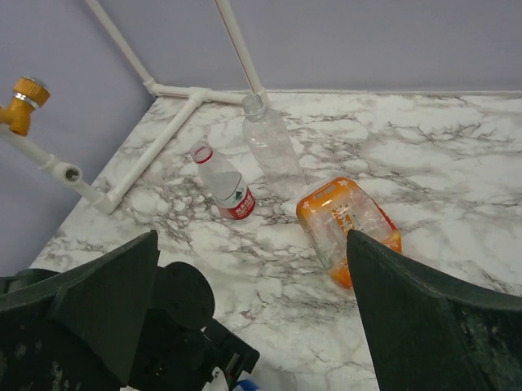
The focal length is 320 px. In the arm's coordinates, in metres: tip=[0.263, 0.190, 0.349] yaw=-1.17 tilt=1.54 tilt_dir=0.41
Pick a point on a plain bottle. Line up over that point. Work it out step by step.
Plain bottle: pixel (265, 132)
Where the gripper would land: (340, 370)
Gap right in the picture: about -0.040 m
Gap up in the picture: about 0.274 m
Picture right, in the arm's axes = (cos(yaw), sin(yaw)) = (cos(-1.17), sin(-1.17)) = (0.390, -0.921)
Picture up, in the arm's axes = (-sin(yaw), cos(yaw)) = (0.921, 0.390)
Move = gap right * picture right + gap up * picture up = -0.040 * (0.390, -0.921) + 0.274 * (0.921, 0.390) = (0.237, 0.144) m
New position = tip + move = (0.263, 0.190) + (0.237, 0.144) = (0.500, 0.334) m
Length of the move = sqrt(0.237^2 + 0.144^2) = 0.277 m
Lined up to begin with (within 0.02 m)? 0.277 >= 0.02, so no
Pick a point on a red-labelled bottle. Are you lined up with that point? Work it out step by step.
Red-labelled bottle: pixel (222, 178)
Where the gripper would land: (340, 370)
Gap right in the picture: about -0.125 m
Gap up in the picture: about 0.251 m
Picture right, in the arm's axes = (cos(yaw), sin(yaw)) = (cos(-1.17), sin(-1.17)) = (0.390, -0.921)
Picture up, in the arm's axes = (-sin(yaw), cos(yaw)) = (0.921, 0.390)
Move = gap right * picture right + gap up * picture up = -0.125 * (0.390, -0.921) + 0.251 * (0.921, 0.390) = (0.182, 0.213) m
New position = tip + move = (0.263, 0.190) + (0.182, 0.213) = (0.445, 0.403) m
Length of the move = sqrt(0.182^2 + 0.213^2) = 0.280 m
Lined up (within 0.02 m)? 0.280 >= 0.02, so no
